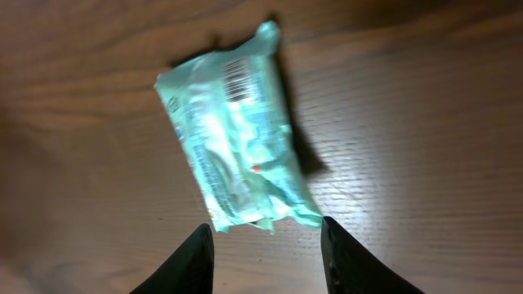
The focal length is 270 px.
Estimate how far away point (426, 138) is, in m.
0.152
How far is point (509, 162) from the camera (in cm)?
14.4
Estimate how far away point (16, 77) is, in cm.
23.6
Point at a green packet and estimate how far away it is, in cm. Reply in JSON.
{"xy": [221, 92], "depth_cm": 14.7}
